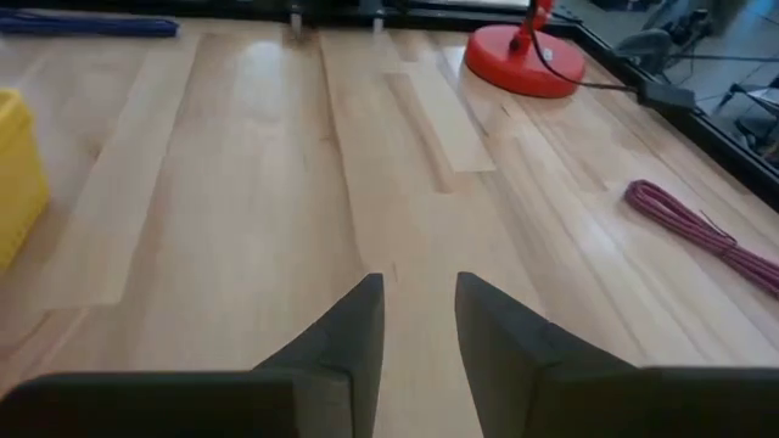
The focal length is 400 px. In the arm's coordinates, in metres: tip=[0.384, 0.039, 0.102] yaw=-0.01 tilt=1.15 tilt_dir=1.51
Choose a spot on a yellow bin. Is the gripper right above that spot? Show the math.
Yellow bin: pixel (22, 180)
Where the gripper would land: (381, 430)
Error right in the picture ≈ -0.214 m
Error up in the picture ≈ 0.113 m
Picture right, in the arm's axes = (cos(yaw), sin(yaw)) = (cos(-0.01), sin(-0.01)) = (1.000, -0.010)
Picture up, in the arm's axes = (-sin(yaw), cos(yaw)) = (0.010, 1.000)
Move = error right × picture right + error up × picture up = -0.214 × (1.000, -0.010) + 0.113 × (0.010, 1.000) = (-0.213, 0.115) m
Goal = tip + move = (0.384, 0.039) + (-0.213, 0.115) = (0.171, 0.154) m
Distance to move = √((-0.213)² + 0.115²) = 0.242 m
Lined up (within 0.02 m)? 0.242 ≥ 0.02, so no
